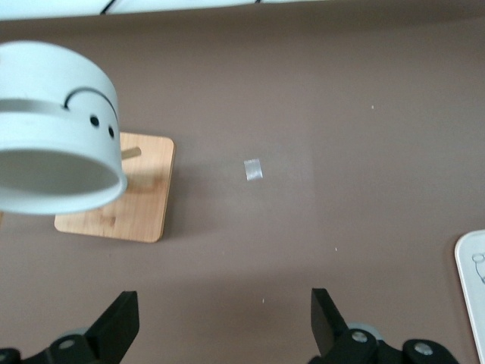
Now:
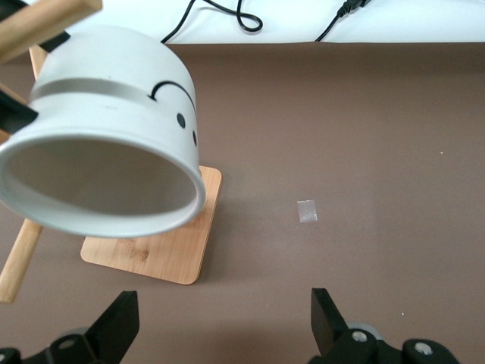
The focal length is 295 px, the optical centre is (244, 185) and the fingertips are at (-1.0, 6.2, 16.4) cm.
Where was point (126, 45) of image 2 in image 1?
[37, 61]
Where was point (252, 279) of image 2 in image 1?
[209, 232]
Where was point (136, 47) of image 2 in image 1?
[46, 61]
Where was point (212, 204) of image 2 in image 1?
[167, 170]
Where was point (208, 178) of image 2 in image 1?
[162, 147]
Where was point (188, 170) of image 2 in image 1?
[103, 161]
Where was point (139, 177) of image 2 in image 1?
[76, 165]
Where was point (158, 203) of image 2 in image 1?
[99, 182]
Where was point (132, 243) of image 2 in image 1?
[99, 212]
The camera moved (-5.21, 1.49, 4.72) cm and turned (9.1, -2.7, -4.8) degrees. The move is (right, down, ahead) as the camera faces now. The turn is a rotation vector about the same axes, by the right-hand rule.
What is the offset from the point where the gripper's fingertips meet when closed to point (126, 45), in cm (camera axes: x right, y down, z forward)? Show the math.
In image 1: (37, 61)
Lens distortion: small
With the camera's turn undone = (37, 61) rotated by (-9.1, 2.7, 4.8) degrees = (76, 101)
Parallax in y = 101 − 45 = 56 px
Pixels from centre = 101 − 185 = -84 px
Depth = (focal length × move down − pixels from centre × move ahead) / parallax = (295 × 1.49 − (-84) × 4.72) / 56 = (439.55 − (-396.48)) / 56 = 836.03 / 56 = 14.9 cm
Right of the camera ≈ -6.1 cm
Down from the camera ≈ -7.2 cm
From the fingertips = (right, down, depth) − fingertips = (-6.1, -7.2, 14.9) − (-1.0, 6.2, 16.4) = (-5.1, -13.4, -1.5) cm
If I closed now, would that point be between the fingertips? no
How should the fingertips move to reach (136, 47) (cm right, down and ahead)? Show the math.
In image 1: (46, 61)
Lens distortion: small
With the camera's turn undone = (46, 61) rotated by (-9.1, 2.7, 4.8) degrees = (84, 102)
Parallax in y = 102 − 47 = 55 px
Pixels from centre = 102 − 185 = -83 px
Depth = (focal length × move down − pixels from centre × move ahead) / parallax = (295 × 1.49 − (-83) × 4.72) / 55 = (439.55 − (-391.76)) / 55 = 831.31 / 55 = 15.1 cm
Right of the camera = (x − centre x) × depth / focal length = (136 − 244) × 15.1 / 295 = -5.5 cm
Down from the camera = (y − centre y) × depth / focal length = (47 − 185) × 15.1 / 295 = -7.1 cm
From the fingertips = (right, down, depth) − fingertips = (-5.5, -7.1, 15.1) − (-1.0, 6.2, 16.4) = (-4.5, -13.3, -1.3) cm
If I closed now, would that point be between the fingertips? no
